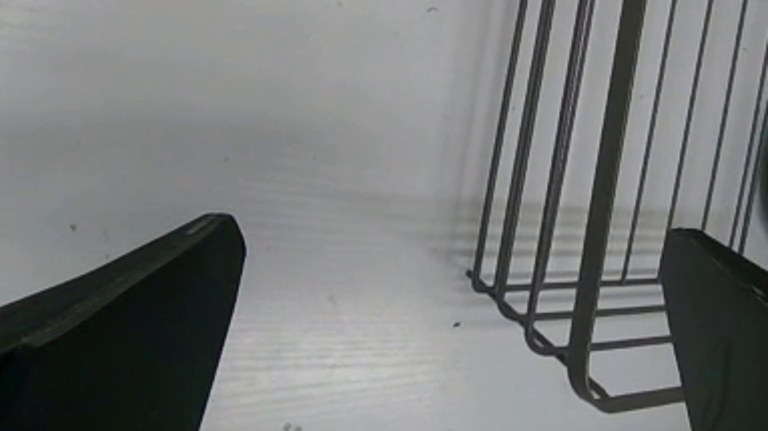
Which way is the dish rack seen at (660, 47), left or right of the gripper jaws? Tell me briefly.
The answer is right.
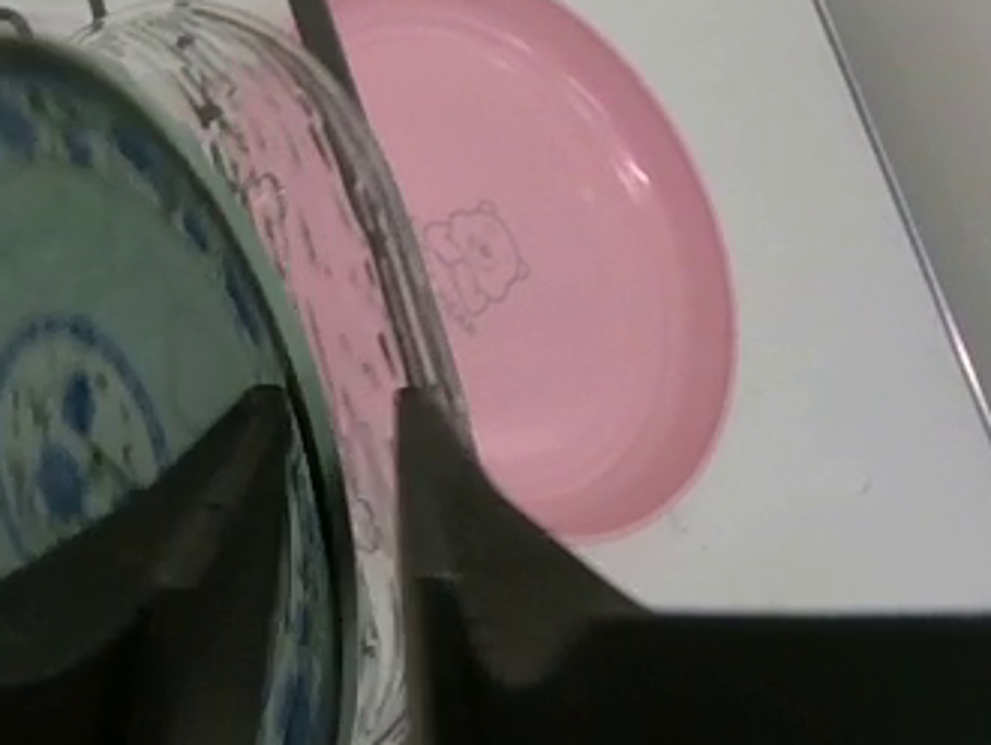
Which way is the pink plate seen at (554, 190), left or right of the gripper jaws? Tell me briefly.
The answer is right.
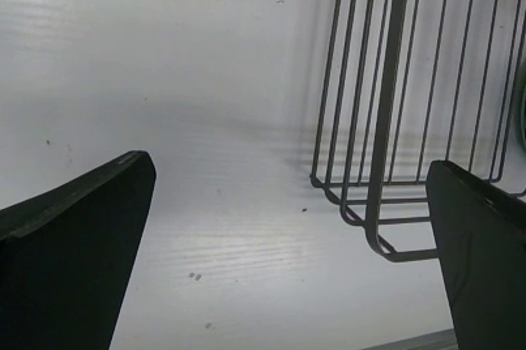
Which way is the dish rack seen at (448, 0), left or right of the gripper jaws? Tell me briefly.
The answer is right.
